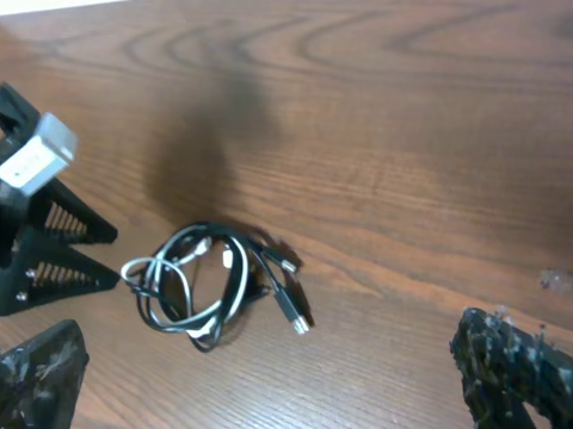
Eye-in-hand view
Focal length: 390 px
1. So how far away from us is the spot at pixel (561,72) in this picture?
Roughly 32.5 centimeters
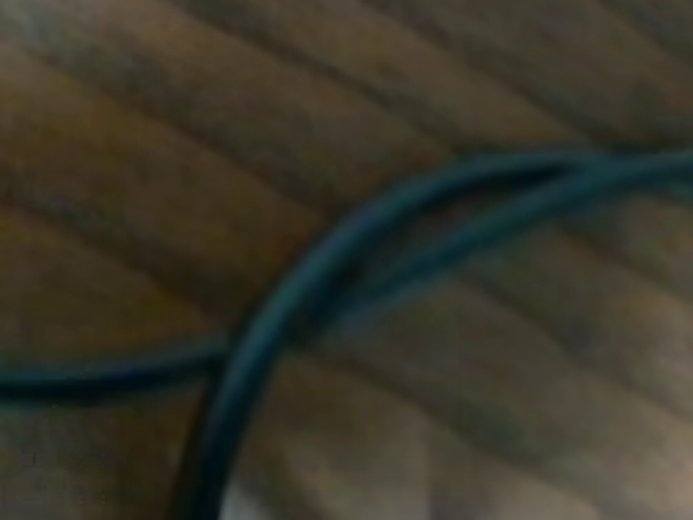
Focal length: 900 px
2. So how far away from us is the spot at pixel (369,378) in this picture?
Roughly 10.0 centimeters
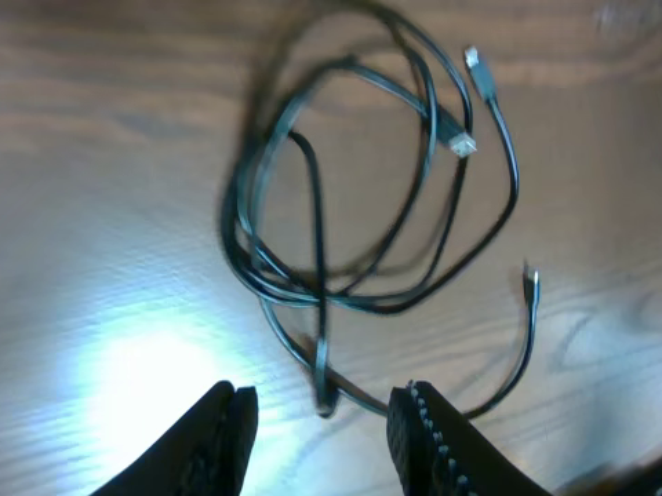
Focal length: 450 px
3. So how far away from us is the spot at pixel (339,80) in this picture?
Roughly 23.9 centimeters
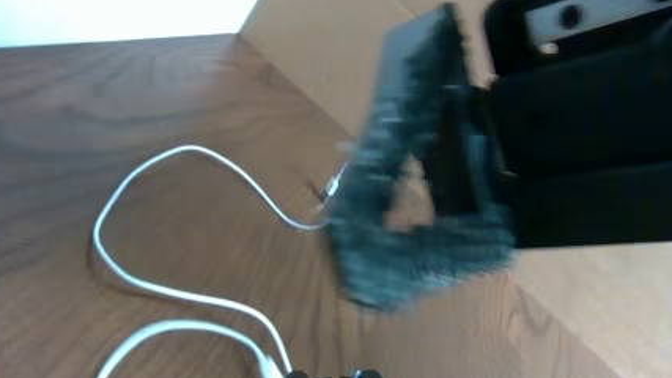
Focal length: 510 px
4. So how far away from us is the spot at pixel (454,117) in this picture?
Roughly 11.8 centimeters
